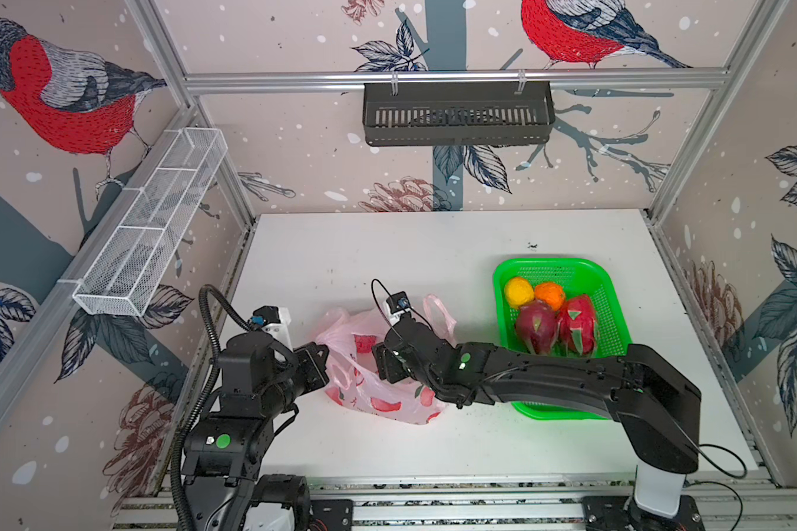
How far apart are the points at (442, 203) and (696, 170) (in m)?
0.682
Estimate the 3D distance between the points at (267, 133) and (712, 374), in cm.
119.5
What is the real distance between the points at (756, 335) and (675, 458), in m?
0.590
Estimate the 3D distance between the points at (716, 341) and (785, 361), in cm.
21.8
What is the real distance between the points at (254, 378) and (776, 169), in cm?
98.5
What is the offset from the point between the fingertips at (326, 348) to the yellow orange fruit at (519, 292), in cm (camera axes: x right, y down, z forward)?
38.7, -7.3, 24.3
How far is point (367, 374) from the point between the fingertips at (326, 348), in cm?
8.6
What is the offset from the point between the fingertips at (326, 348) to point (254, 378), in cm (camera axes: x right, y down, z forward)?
-3.7, -1.1, -21.7
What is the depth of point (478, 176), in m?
1.218
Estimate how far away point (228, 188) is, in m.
1.188
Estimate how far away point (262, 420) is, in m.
0.525
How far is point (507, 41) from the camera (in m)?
0.937
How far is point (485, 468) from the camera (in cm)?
81.1
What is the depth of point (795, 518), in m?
0.756
